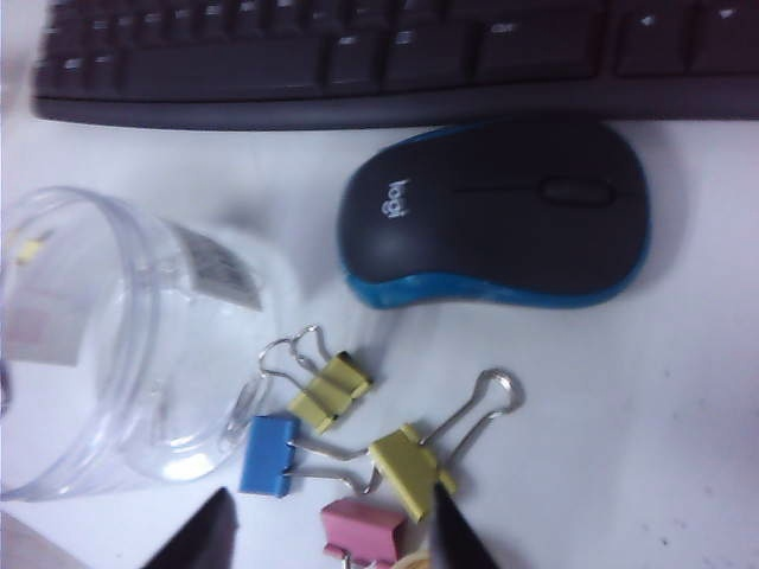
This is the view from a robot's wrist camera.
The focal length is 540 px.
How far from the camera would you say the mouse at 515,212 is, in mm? 146 mm
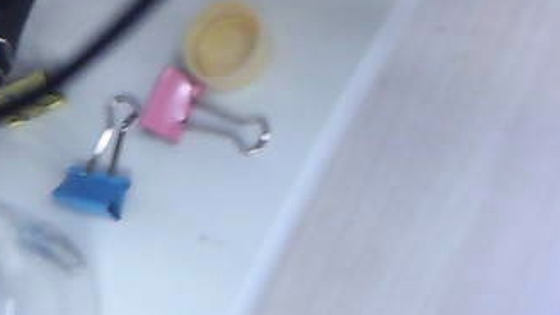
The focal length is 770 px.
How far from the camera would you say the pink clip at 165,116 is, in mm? 292 mm
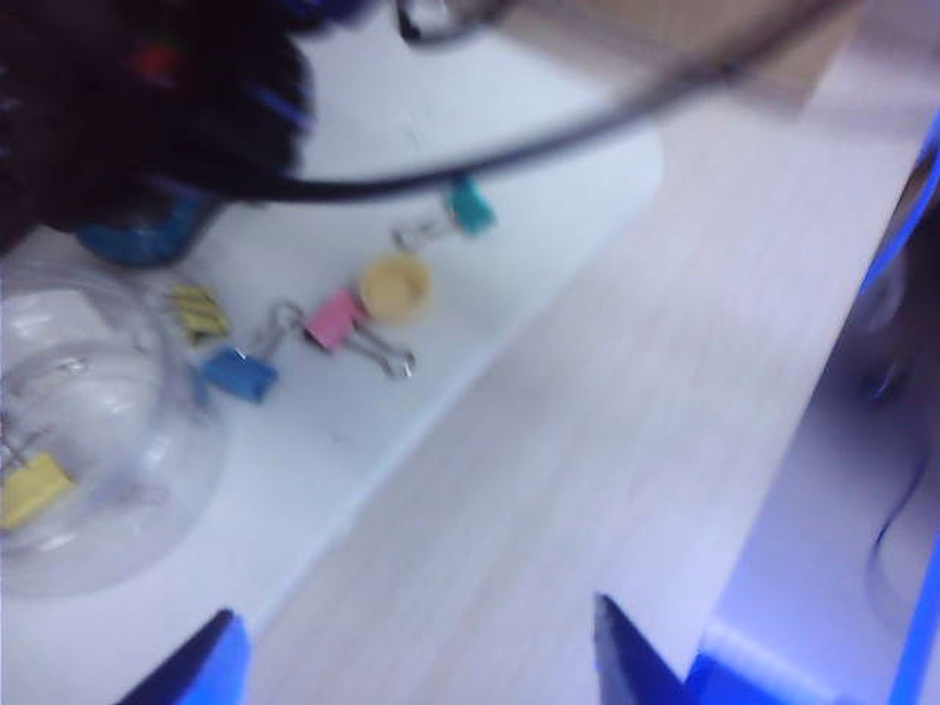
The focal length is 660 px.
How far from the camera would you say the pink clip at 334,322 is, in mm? 292 mm
